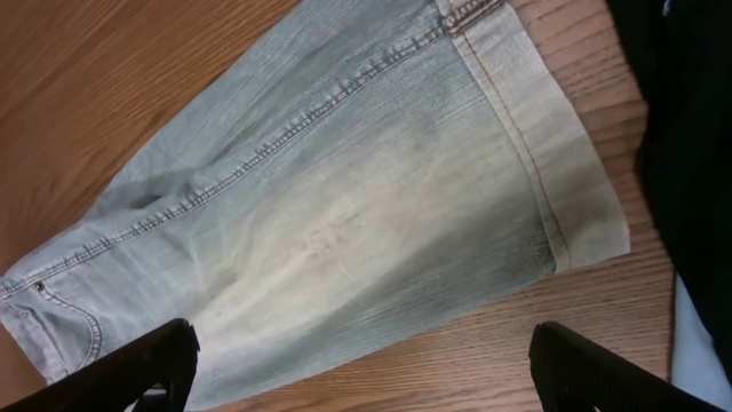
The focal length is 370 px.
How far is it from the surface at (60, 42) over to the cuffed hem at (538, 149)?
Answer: 44.7 cm
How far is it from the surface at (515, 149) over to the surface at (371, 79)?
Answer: 10.0 cm
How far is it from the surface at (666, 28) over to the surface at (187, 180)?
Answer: 33.2 cm
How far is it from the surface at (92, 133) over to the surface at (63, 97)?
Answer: 5.2 cm
